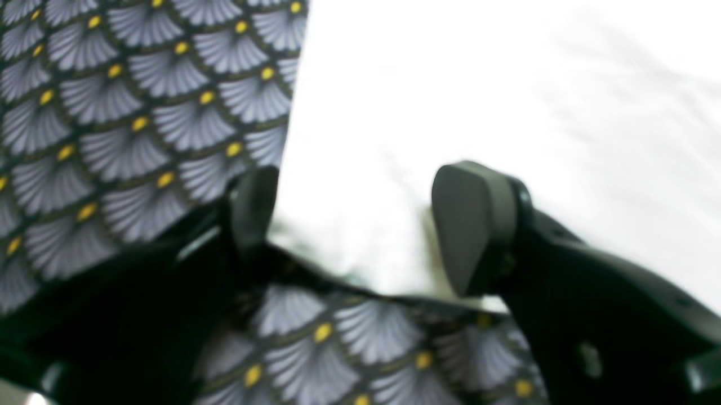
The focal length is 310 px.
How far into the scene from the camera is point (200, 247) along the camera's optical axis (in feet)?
0.232

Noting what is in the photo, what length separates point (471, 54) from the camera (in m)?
0.154

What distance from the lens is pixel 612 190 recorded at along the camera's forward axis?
14.4 centimetres

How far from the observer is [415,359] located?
0.113 m

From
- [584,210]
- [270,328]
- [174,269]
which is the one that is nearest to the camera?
[174,269]

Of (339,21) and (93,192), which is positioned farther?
(339,21)

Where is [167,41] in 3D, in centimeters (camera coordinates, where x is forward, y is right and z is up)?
(13.5, -8.9, 7.3)

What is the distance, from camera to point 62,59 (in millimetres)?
127

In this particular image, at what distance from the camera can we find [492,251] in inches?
3.01

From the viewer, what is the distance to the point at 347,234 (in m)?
0.122

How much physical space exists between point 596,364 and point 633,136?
5.74 inches

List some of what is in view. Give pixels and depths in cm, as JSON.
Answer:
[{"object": "T-shirt", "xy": [479, 84], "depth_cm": 15.0}]

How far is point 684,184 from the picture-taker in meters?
0.149

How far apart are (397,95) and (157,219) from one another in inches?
4.44

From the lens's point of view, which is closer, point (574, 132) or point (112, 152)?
point (112, 152)

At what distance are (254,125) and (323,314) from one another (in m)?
0.083

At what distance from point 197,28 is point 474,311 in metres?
0.172

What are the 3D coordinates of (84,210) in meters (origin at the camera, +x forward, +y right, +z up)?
(0.113, -0.105, -0.002)
